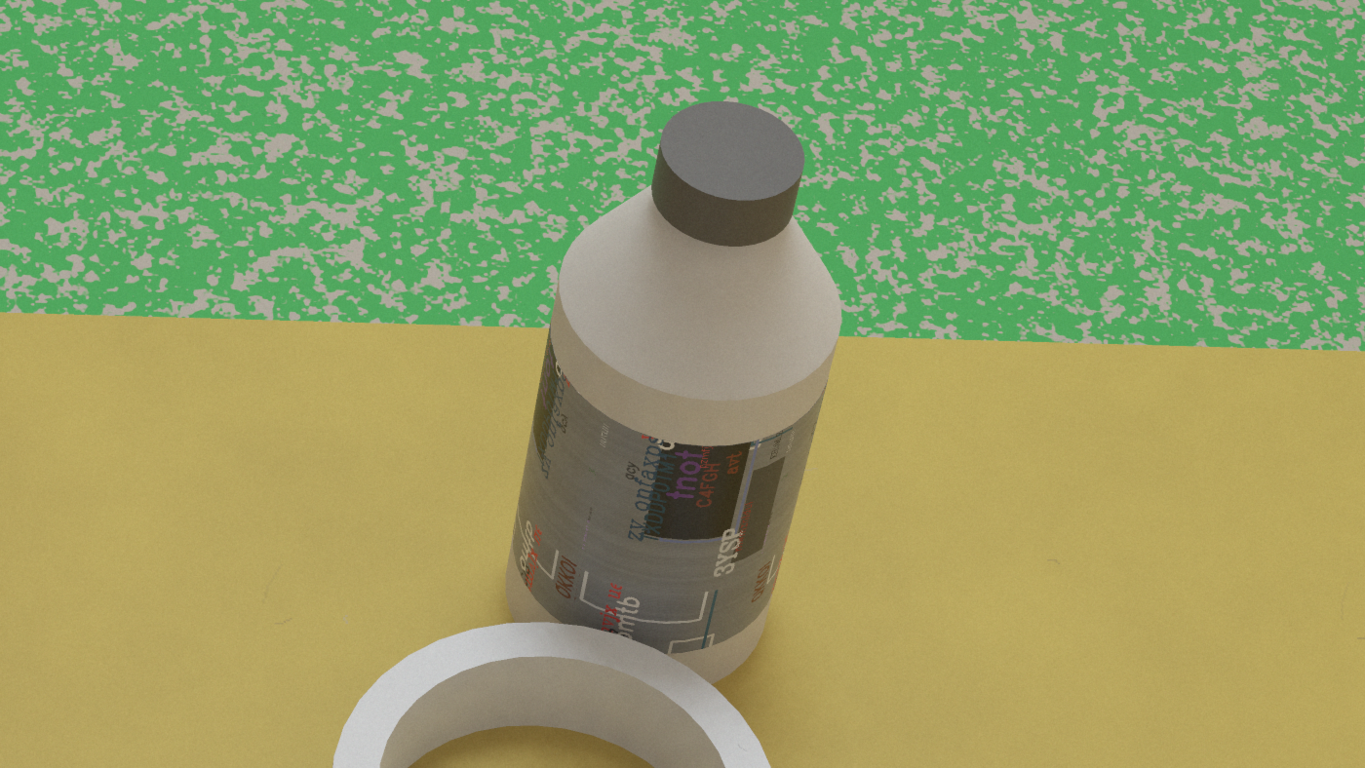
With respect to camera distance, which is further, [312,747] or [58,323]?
[58,323]

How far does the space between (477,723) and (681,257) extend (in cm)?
12.5

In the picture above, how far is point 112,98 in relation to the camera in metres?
2.188

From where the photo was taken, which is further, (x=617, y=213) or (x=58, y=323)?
(x=58, y=323)

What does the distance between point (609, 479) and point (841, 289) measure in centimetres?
136.7

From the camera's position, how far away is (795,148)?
2.558 ft

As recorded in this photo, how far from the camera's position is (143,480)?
87.6cm

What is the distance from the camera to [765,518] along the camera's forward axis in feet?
2.702

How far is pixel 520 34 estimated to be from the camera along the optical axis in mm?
2283

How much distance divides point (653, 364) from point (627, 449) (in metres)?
0.024

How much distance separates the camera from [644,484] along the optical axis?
805 millimetres

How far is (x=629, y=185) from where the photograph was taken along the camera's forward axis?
2.204 meters

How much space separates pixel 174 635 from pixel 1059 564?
0.211 meters

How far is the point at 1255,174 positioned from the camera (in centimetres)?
229.5

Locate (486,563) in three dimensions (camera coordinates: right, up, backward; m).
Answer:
(-0.045, -0.042, -0.874)

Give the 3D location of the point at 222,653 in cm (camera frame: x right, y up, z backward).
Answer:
(-10.2, -6.0, -84.4)

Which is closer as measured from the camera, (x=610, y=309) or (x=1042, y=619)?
(x=610, y=309)

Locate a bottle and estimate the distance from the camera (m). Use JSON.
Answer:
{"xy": [679, 400], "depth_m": 0.786}
